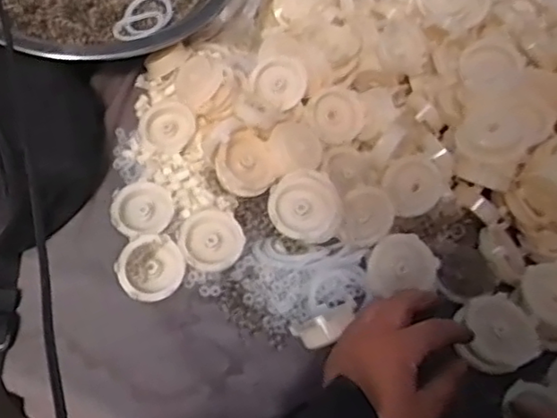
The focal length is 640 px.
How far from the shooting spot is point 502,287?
564mm

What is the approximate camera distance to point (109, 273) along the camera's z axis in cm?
52.5

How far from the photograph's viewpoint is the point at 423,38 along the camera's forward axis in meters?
0.638

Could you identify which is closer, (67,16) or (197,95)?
(197,95)

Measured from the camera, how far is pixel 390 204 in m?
0.564

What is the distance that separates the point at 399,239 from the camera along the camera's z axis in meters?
0.531

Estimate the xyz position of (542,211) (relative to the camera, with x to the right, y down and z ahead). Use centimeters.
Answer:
(21.3, 0.0, 56.4)

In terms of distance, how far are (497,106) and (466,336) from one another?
0.195 m

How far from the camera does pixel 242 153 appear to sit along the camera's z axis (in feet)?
1.848

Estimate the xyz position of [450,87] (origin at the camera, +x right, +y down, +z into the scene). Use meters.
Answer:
(0.154, -0.112, 0.599)

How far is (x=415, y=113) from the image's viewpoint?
618 millimetres

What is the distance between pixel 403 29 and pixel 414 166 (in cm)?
14.8

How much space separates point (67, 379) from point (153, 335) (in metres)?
0.073

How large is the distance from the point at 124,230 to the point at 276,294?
13.8 centimetres

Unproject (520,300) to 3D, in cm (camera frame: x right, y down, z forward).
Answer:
(18.6, 6.9, 54.3)

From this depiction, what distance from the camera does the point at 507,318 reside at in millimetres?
530

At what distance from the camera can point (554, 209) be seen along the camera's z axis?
21.91 inches

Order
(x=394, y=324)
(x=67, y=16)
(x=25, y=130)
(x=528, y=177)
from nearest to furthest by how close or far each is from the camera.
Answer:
(x=394, y=324), (x=25, y=130), (x=528, y=177), (x=67, y=16)

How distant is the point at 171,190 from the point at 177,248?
0.229 ft

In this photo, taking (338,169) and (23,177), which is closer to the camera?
(23,177)

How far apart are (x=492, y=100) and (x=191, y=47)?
0.292 m

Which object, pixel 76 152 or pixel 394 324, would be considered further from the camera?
pixel 76 152

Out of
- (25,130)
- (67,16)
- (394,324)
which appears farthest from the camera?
(67,16)
